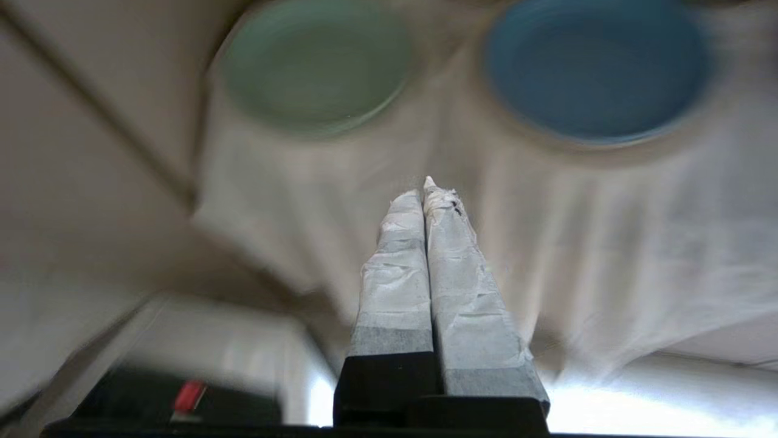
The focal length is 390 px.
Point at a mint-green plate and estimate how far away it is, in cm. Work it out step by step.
Position in the image: (317, 66)
Endpoints: (223, 68), (409, 68)
Apparent span = 409 − 223 = 186 px
True span ≈ 19.8 cm
Distance = focal length × true span / apparent span = 390 × 19.8 / 186 = 41.5 cm
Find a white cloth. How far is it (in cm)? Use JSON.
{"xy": [628, 233], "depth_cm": 36.2}
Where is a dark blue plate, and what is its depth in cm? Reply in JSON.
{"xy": [598, 62], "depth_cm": 37.0}
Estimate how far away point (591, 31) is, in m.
0.389
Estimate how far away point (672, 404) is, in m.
0.699
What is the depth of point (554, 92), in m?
0.359
